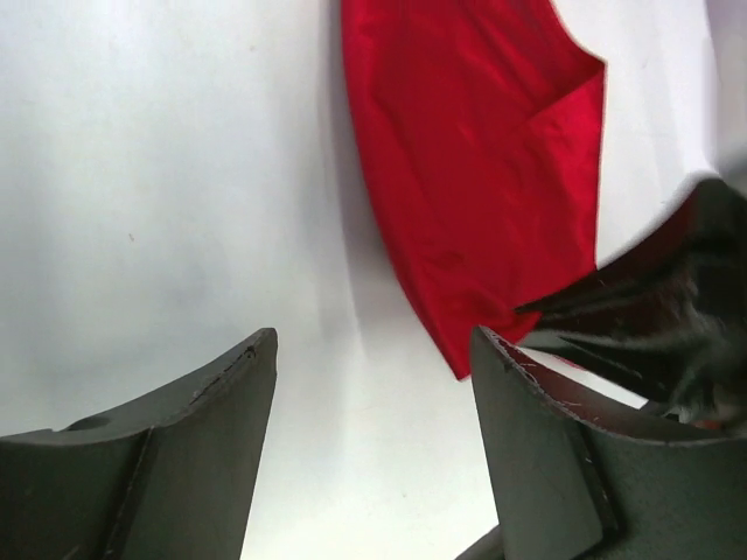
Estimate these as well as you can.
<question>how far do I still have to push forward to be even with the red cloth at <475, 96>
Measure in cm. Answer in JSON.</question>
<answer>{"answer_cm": 16.4}</answer>
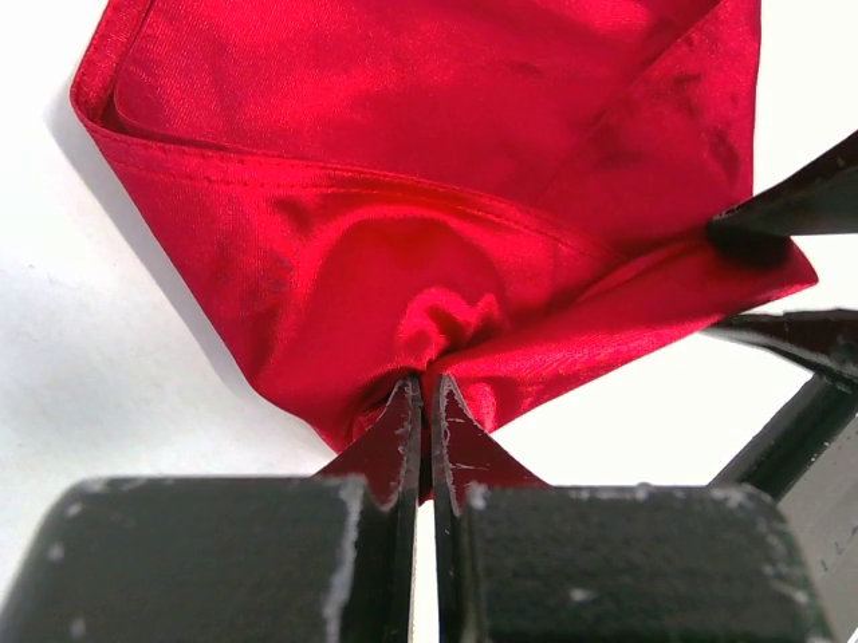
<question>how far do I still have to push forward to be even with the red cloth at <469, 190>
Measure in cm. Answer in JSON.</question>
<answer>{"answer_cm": 5.6}</answer>
